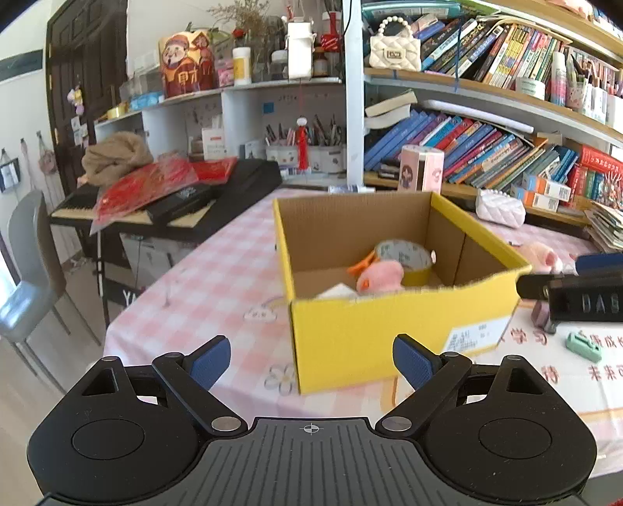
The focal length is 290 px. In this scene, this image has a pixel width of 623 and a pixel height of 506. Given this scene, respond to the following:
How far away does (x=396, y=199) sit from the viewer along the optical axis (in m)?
0.393

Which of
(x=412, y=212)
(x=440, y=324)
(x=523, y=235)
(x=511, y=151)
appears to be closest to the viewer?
(x=440, y=324)

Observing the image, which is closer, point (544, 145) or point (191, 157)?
point (544, 145)

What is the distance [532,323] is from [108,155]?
1.281 meters

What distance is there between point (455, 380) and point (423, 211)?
374 mm

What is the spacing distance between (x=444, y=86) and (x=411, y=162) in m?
0.335

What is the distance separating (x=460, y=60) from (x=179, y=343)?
82.7 centimetres

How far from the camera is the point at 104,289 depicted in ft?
3.516

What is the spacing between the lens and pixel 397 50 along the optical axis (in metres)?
0.502

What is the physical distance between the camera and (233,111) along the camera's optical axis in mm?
803

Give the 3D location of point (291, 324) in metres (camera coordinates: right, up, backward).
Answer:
(-0.015, -0.039, -0.204)

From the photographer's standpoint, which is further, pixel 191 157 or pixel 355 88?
pixel 191 157

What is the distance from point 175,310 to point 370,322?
27.1 cm

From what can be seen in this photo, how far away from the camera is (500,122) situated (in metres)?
0.555

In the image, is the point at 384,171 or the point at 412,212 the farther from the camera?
the point at 384,171

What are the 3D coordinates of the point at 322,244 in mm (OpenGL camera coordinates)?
(13, 35, -412)

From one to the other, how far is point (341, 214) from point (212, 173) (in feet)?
1.616

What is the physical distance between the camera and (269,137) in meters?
0.910

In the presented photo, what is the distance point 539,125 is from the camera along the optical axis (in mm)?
600

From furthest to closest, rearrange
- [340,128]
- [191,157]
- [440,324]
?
[191,157] → [340,128] → [440,324]

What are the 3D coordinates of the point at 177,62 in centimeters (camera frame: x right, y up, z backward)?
(-43.0, 65.4, -67.8)

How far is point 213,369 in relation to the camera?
11.4 cm

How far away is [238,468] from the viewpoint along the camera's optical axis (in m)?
0.046
